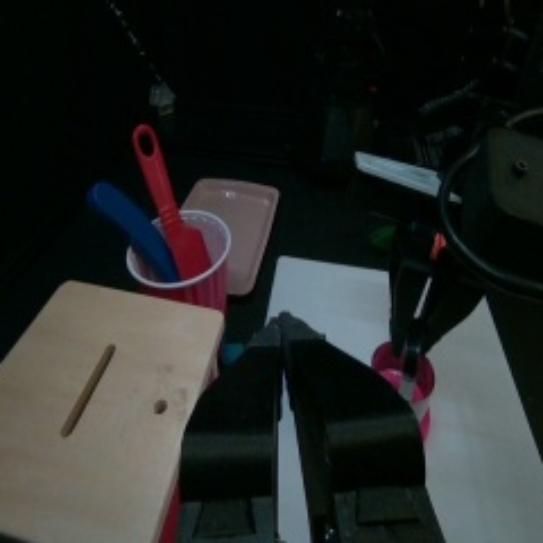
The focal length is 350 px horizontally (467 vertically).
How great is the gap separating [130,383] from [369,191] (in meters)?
0.200

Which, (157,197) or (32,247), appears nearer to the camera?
(157,197)

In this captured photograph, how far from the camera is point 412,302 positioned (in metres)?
0.277

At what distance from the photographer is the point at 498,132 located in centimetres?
19.7

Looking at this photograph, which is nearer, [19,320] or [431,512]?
[431,512]

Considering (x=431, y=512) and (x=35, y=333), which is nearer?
(x=431, y=512)

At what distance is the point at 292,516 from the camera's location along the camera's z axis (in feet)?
0.941

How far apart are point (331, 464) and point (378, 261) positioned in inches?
17.36

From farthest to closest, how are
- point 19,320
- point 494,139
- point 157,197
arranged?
point 19,320 > point 157,197 > point 494,139

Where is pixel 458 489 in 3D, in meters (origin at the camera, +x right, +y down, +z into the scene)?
(0.161, 0.141, 0.300)

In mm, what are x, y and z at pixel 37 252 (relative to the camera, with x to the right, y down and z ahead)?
(-337, -21, 502)

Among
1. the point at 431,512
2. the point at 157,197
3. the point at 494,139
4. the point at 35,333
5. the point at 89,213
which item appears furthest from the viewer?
the point at 89,213

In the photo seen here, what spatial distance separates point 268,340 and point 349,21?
625 mm

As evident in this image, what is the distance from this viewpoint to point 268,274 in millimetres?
473

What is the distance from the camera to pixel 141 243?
12.77 inches

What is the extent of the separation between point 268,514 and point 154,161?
0.312m

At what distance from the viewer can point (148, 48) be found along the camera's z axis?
75.2 cm

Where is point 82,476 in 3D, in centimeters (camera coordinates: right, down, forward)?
(-10.8, 8.8, 19.8)

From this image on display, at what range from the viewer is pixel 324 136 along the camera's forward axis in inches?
23.82

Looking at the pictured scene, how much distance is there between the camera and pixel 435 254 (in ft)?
0.855

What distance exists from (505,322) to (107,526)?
442 millimetres

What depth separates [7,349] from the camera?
39.7cm
